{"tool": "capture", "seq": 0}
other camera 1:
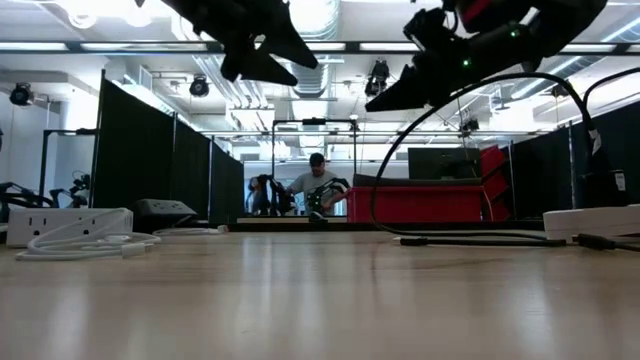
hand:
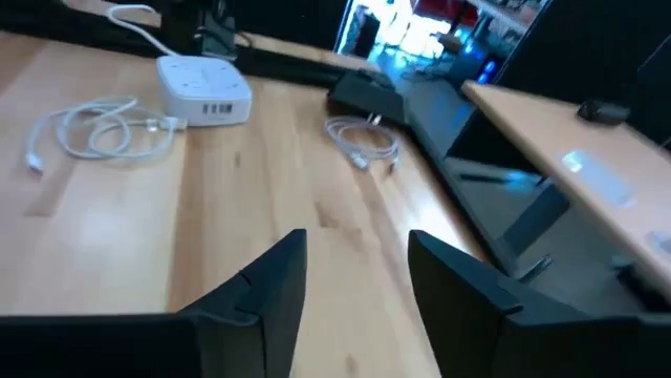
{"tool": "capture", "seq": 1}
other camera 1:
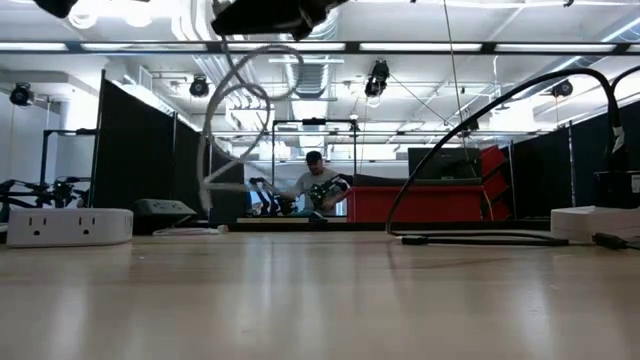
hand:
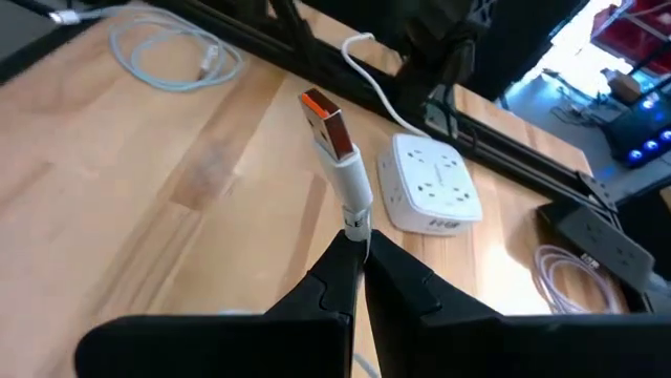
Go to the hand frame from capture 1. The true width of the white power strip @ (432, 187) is 108 millimetres.
